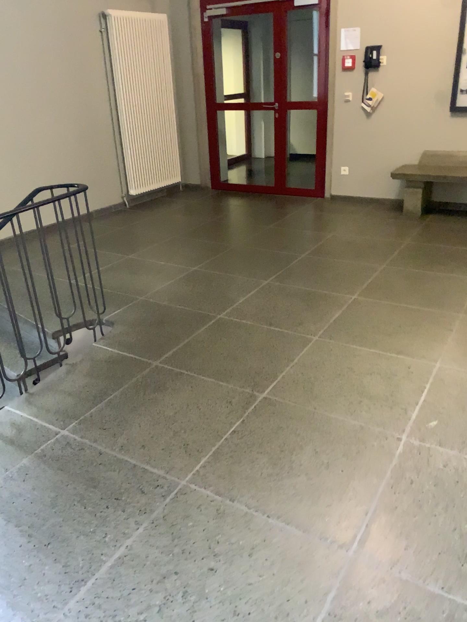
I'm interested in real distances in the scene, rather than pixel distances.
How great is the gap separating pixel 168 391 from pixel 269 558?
44.1 inches

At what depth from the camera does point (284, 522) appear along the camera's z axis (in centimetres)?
184

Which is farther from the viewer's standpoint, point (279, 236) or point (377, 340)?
point (279, 236)

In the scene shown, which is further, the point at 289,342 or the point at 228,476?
the point at 289,342

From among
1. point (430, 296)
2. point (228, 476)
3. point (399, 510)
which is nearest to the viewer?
point (399, 510)

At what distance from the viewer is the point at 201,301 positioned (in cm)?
365

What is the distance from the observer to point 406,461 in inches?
82.2

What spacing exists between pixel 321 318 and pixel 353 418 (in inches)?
41.1

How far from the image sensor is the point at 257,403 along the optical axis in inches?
99.1

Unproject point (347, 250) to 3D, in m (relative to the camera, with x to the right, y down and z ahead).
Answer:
(1.01, -0.47, 4.51)

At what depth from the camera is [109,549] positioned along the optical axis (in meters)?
1.77

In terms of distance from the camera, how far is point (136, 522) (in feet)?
6.14

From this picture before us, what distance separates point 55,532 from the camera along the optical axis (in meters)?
1.85

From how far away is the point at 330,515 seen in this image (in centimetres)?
186

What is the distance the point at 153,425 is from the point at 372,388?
3.57 ft

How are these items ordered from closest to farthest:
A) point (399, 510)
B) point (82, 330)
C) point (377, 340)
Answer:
point (399, 510) < point (377, 340) < point (82, 330)

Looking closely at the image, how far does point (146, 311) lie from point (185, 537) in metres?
1.93

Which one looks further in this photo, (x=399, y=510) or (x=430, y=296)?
(x=430, y=296)

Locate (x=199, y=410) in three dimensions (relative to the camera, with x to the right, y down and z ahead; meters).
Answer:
(-0.16, 0.51, 2.49)

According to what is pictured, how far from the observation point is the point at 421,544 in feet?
5.67

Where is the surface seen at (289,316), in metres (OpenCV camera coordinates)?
(0.37, 0.08, 3.38)

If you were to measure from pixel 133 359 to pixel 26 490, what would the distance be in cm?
103

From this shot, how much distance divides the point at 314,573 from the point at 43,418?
1.46 metres
